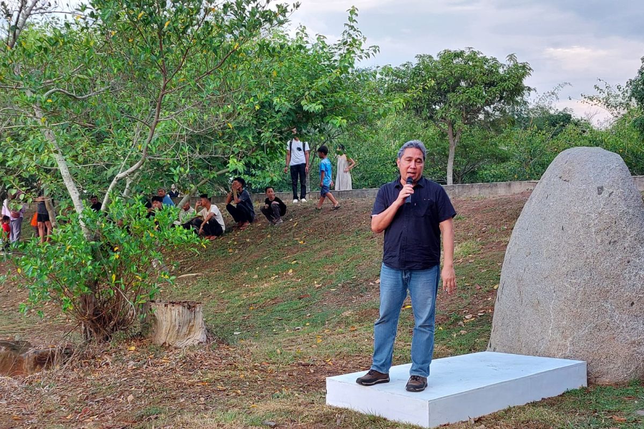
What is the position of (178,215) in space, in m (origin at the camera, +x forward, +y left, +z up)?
(8.03, 1.70, -0.02)

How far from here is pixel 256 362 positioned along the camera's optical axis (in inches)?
272

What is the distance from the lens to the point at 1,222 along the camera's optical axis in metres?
19.3

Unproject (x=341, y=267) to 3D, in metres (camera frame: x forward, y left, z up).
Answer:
(11.95, -0.35, -0.95)

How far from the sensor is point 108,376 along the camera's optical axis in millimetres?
6574

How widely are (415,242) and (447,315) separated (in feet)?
13.5

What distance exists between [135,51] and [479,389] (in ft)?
18.8

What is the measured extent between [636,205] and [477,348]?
2256 mm

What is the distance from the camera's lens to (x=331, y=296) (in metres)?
10.5

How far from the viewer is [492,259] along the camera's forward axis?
10.4 metres

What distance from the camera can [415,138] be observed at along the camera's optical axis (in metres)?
26.2

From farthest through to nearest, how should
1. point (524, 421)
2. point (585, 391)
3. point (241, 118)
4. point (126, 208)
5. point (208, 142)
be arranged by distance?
point (208, 142) > point (241, 118) > point (126, 208) > point (585, 391) > point (524, 421)

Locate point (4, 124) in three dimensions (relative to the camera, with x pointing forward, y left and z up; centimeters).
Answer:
(853, 402, 114)

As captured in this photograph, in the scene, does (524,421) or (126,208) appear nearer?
(524,421)

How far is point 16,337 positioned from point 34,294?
120 inches

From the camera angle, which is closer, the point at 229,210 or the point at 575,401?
the point at 575,401

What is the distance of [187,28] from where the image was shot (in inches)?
308

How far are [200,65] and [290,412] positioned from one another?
551 cm

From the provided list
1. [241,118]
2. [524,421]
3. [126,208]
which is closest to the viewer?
[524,421]

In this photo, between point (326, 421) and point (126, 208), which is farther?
point (126, 208)

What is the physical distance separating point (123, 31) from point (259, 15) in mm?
1601

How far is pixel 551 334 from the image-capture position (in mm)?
5801

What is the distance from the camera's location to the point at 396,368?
531 cm
